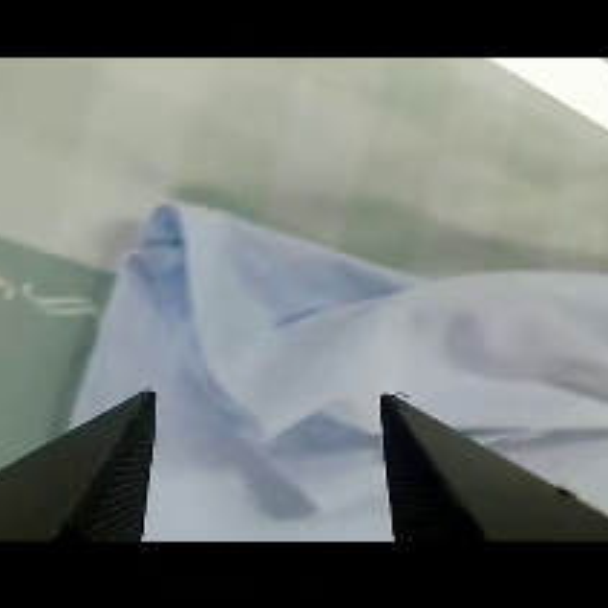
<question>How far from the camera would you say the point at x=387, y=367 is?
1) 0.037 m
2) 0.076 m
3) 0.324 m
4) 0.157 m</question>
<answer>3)</answer>
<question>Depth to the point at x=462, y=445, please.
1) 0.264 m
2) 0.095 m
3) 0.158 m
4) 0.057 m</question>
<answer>2)</answer>
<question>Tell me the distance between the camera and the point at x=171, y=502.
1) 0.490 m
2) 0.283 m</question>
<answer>2)</answer>
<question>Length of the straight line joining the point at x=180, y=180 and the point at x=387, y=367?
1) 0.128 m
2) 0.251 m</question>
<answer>1)</answer>
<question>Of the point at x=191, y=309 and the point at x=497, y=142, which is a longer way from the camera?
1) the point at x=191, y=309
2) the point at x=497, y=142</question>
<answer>2)</answer>
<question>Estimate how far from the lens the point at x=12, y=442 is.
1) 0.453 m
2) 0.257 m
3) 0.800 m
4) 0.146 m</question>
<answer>2)</answer>
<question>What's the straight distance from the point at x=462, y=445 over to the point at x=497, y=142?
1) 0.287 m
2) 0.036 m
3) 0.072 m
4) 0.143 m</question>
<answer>1)</answer>
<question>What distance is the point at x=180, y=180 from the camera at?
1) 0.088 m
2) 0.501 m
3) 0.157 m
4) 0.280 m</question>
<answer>4)</answer>
